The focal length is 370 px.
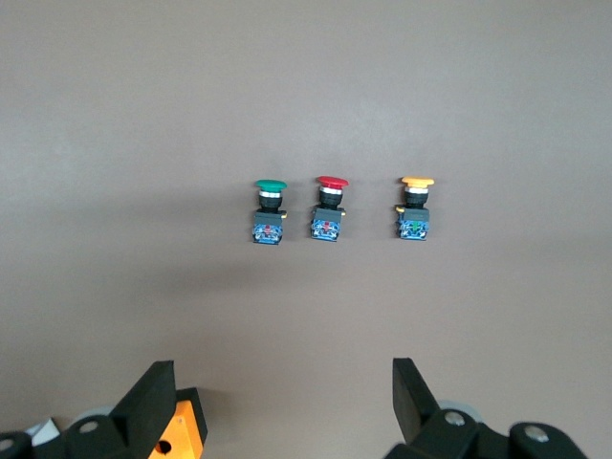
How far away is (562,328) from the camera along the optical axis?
522mm

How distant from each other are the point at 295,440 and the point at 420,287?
29.0cm

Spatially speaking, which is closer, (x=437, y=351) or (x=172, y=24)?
(x=172, y=24)

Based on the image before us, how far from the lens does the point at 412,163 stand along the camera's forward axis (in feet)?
1.56

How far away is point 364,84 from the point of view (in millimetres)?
456

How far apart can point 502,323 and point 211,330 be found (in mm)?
406

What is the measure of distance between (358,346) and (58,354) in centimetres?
41.5

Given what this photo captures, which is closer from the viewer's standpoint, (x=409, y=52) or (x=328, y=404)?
(x=409, y=52)

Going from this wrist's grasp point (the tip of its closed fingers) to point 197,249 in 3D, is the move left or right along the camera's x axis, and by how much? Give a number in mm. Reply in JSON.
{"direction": "left", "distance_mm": 135}

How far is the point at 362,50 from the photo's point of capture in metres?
0.45

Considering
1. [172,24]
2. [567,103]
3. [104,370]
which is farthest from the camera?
[104,370]

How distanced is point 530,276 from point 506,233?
73 mm

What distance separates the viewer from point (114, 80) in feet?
1.47

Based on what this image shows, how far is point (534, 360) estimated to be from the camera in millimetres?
530

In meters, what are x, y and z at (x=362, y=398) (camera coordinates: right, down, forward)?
(0.079, 0.242, 0.532)

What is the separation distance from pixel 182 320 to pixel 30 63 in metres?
0.37

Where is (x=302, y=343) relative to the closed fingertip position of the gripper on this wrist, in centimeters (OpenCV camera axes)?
(0.3, 9.7, 35.1)

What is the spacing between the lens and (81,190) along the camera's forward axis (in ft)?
1.54

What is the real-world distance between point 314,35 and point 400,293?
1.139ft

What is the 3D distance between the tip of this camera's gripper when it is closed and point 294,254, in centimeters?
33.0

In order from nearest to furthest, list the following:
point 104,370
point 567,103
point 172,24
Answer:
1. point 172,24
2. point 567,103
3. point 104,370

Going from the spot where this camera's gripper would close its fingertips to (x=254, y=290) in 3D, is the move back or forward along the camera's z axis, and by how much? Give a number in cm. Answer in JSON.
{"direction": "forward", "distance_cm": 33.5}

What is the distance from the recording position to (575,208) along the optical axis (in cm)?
49.1

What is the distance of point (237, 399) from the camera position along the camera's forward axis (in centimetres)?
52.6

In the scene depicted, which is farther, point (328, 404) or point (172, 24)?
point (328, 404)

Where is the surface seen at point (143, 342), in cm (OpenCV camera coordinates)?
(-22.6, 15.4, 50.7)

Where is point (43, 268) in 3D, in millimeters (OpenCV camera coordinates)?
(-350, 49, 485)
